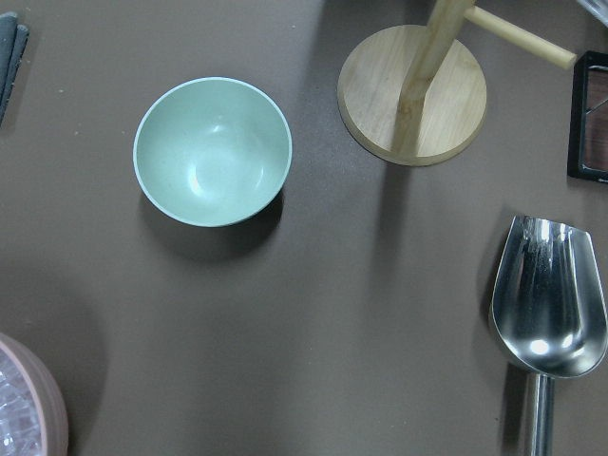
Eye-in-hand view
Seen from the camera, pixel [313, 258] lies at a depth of 40.9 cm.
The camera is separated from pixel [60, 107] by 43.9 cm.
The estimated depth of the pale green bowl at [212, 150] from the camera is 42.1 cm.
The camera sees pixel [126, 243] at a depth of 41.0 cm.
